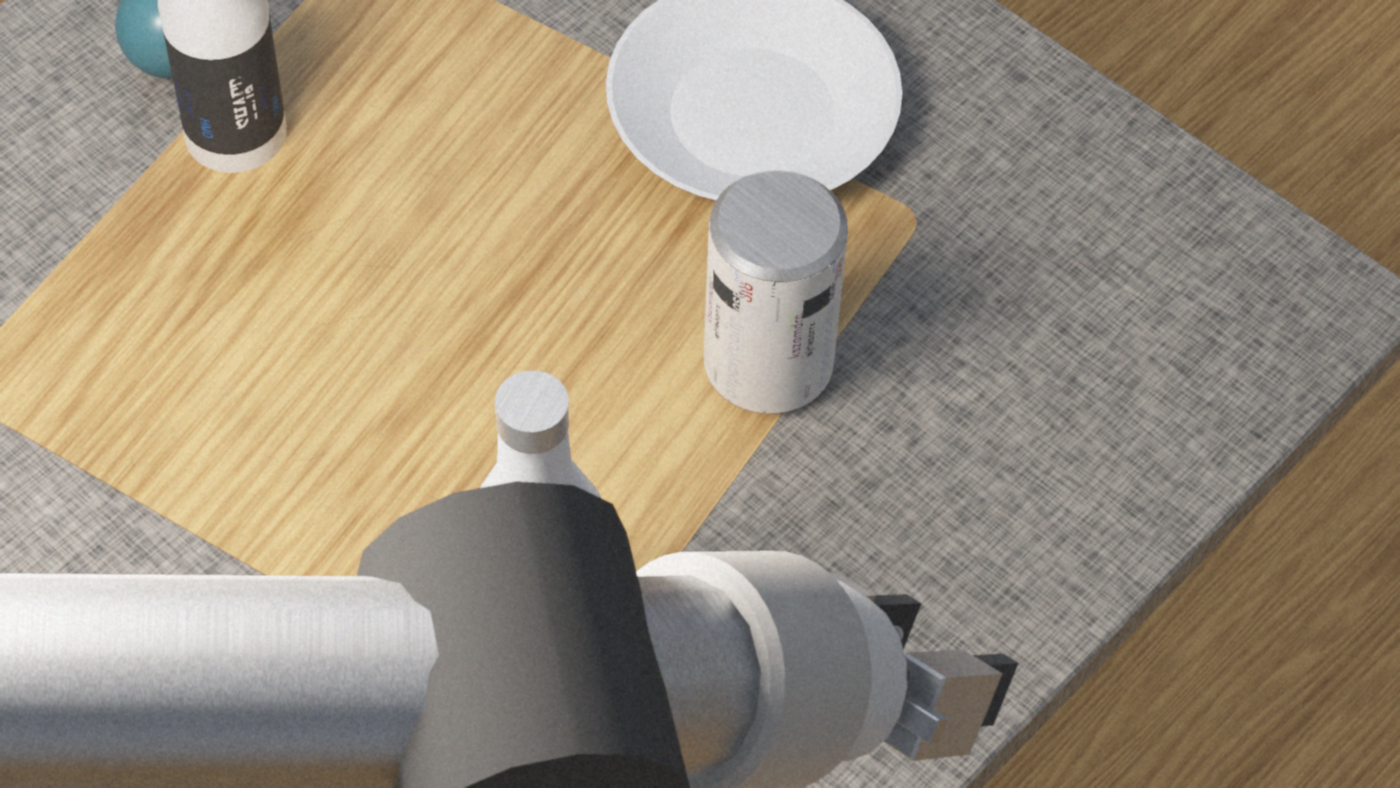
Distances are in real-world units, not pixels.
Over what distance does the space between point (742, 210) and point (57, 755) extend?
0.67m

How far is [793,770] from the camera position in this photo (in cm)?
87.5

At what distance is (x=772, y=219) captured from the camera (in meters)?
1.39

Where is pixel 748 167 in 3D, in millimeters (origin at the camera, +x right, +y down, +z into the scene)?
(26, -120, 1554)

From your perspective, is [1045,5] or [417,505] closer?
[417,505]

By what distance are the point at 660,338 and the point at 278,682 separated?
73.0cm

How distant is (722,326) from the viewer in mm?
1424

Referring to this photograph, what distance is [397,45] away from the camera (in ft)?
5.25

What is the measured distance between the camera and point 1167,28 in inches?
101.06

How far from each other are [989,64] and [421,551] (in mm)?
863

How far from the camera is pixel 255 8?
1.47 metres

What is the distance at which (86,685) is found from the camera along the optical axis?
77.2 centimetres

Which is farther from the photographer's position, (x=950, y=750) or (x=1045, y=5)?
(x=1045, y=5)

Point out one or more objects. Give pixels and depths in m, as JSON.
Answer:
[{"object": "can", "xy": [773, 290], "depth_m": 1.379}]

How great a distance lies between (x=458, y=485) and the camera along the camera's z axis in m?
1.45

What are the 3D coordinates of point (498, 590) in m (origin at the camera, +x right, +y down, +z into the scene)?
(-0.055, 0.053, 0.792)

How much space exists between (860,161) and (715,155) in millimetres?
80

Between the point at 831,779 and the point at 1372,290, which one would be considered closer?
the point at 831,779
